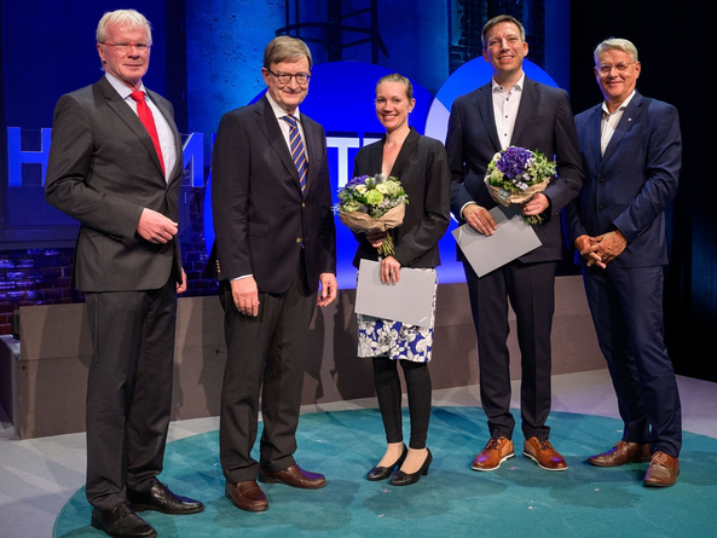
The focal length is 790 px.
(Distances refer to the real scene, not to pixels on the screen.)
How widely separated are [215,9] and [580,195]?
136 inches

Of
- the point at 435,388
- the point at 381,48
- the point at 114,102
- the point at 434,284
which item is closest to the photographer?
the point at 114,102

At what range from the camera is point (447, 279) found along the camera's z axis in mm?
6271

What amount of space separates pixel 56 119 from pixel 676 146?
8.58 feet

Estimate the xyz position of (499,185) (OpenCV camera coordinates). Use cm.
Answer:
(62, -36, 344)

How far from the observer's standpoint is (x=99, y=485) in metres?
2.90

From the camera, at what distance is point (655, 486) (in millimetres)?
3415

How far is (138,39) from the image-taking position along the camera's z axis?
9.27 ft

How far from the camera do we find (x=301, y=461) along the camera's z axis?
3882 millimetres

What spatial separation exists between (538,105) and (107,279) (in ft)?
6.78

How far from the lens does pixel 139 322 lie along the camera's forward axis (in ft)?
9.64

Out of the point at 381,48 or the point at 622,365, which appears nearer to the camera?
the point at 622,365

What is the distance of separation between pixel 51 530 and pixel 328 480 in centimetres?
118

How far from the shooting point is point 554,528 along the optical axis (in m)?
2.99

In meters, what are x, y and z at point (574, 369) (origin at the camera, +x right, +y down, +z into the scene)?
(1.66, 0.77, 6.04)

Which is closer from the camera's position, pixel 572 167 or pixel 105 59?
pixel 105 59

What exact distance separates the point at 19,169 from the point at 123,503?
10.0 ft

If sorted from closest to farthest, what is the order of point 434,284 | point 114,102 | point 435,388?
point 114,102 < point 434,284 < point 435,388

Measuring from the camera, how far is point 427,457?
358cm

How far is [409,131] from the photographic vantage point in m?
3.49

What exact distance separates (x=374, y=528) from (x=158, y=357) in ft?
3.48

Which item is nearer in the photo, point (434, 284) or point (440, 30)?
point (434, 284)

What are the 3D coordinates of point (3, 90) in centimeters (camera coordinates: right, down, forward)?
(-238, -120, 526)
